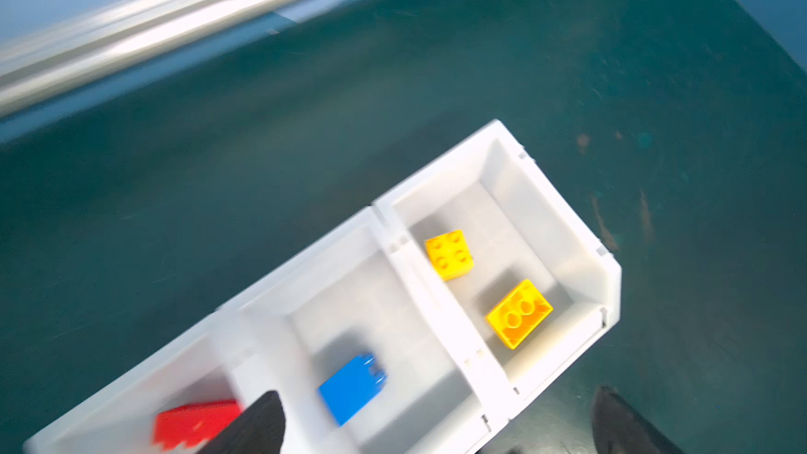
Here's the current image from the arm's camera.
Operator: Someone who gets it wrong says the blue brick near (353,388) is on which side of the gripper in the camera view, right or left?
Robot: Right.
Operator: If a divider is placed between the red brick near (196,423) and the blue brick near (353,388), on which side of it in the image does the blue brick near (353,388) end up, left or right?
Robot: Right.
